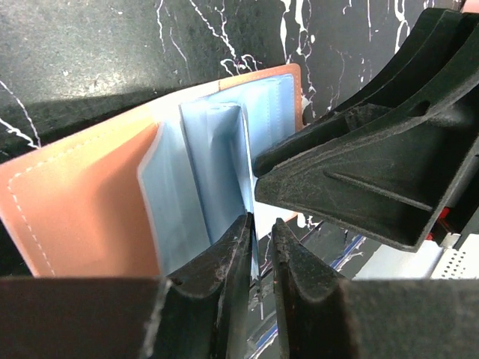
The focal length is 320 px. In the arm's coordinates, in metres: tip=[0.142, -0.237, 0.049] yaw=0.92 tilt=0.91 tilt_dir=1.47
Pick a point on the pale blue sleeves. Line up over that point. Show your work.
Pale blue sleeves: at (209, 165)
Where the gripper would land: (233, 207)
Gap right in the picture ≈ -0.010 m
Gap up in the picture ≈ 0.025 m
Picture right, in the arm's axes = (cos(yaw), sin(yaw)) = (cos(0.92), sin(0.92)) = (0.606, 0.796)
Picture up, in the arm's axes = (-sin(yaw), cos(yaw)) = (-0.796, 0.606)
Move = gap right × picture right + gap up × picture up = -0.010 × (0.606, 0.796) + 0.025 × (-0.796, 0.606) = (-0.026, 0.007) m
Goal = tip + move = (0.142, -0.237) + (-0.026, 0.007) = (0.116, -0.230) m
Distance to move = √((-0.026)² + 0.007²) = 0.027 m
Lined up before the move (within 0.02 m)? 0.027 ≥ 0.02, so no
